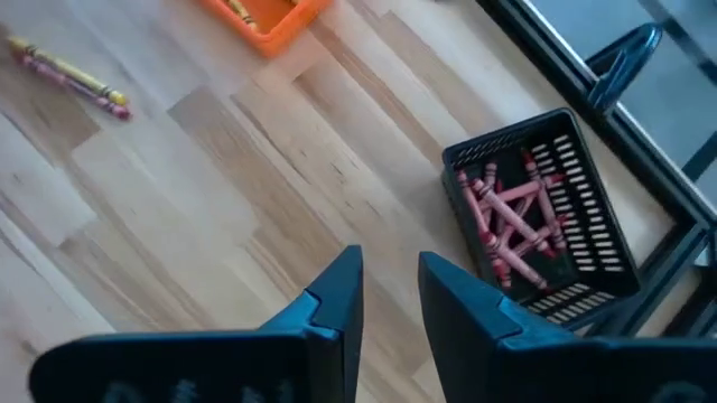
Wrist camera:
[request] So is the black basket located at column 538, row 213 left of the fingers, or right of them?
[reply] Right.
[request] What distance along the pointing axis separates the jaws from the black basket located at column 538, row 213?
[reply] 8 inches.
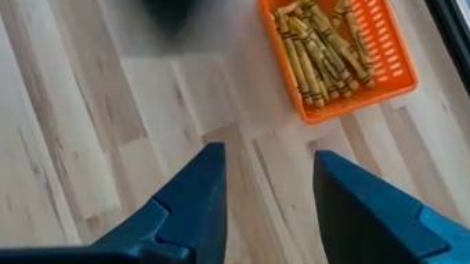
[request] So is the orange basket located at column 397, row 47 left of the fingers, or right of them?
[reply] Right.
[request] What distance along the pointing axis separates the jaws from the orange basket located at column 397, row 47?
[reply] 12 inches.
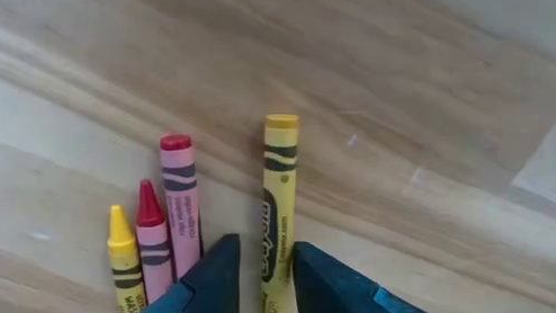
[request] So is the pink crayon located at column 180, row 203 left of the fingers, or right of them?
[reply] Left.
